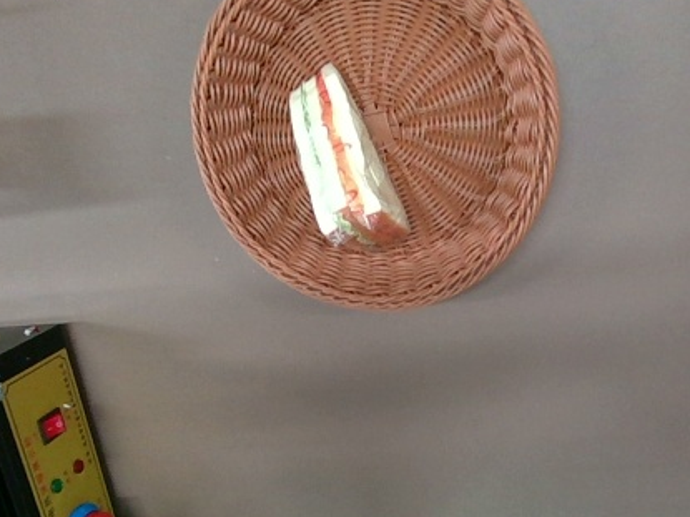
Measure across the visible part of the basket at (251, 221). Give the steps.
Real size ≈ 29.1 cm
Opposite edges: (192, 115), (559, 115)
Size in pixels = 559 − 192 = 367 px
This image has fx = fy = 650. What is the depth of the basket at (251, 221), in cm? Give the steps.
Depth = focal length × real size ÷ size in pixels = 650 × 29.1 ÷ 367 = 51.5 cm
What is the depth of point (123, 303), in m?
0.630
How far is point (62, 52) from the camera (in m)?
0.558
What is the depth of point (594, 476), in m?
0.648
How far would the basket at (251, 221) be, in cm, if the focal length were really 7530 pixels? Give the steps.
Depth = focal length × real size ÷ size in pixels = 7530 × 29.1 ÷ 367 = 597.1 cm
